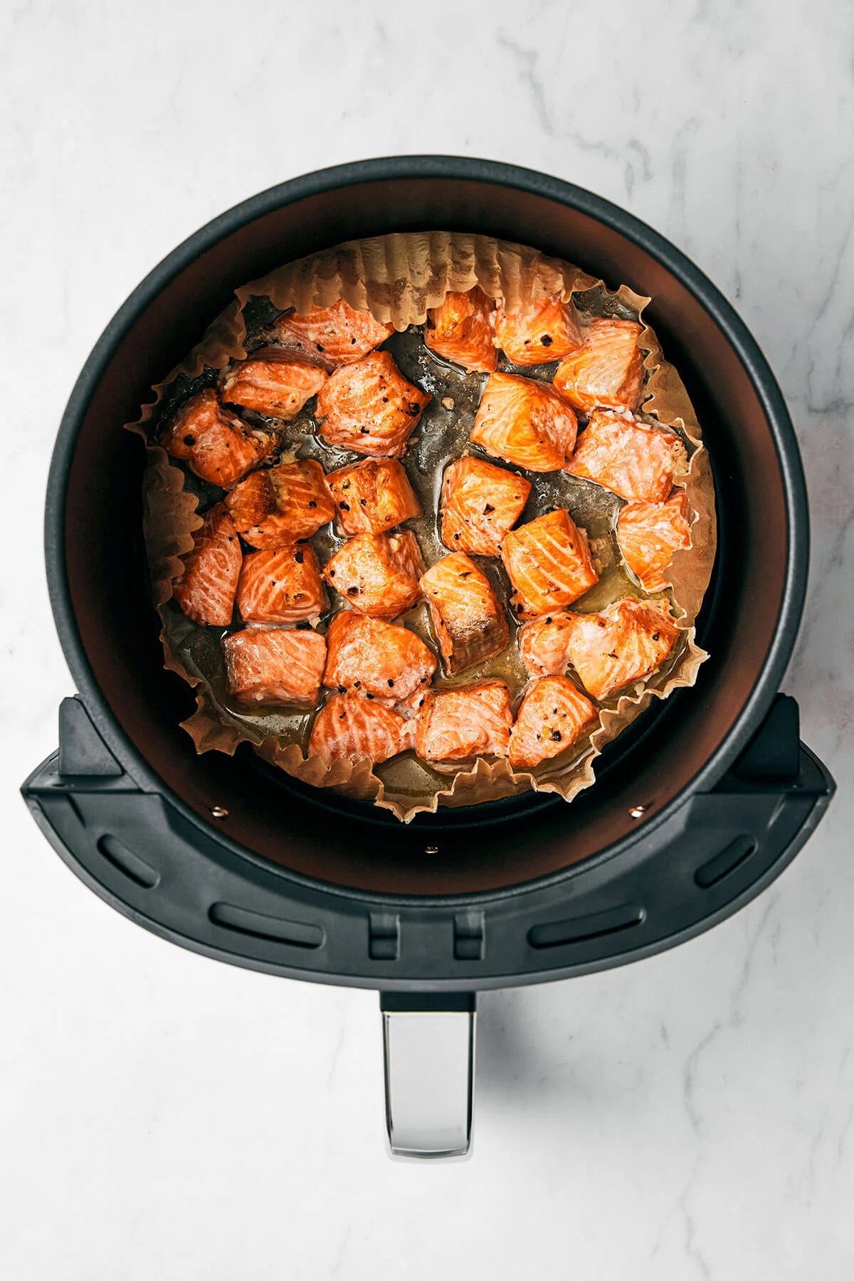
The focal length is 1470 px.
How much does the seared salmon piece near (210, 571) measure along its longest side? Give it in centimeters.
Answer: 4.2 cm.
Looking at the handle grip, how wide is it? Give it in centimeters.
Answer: My estimate is 2.8 cm.
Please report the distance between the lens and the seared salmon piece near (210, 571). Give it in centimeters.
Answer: I'd say 51.0 cm.
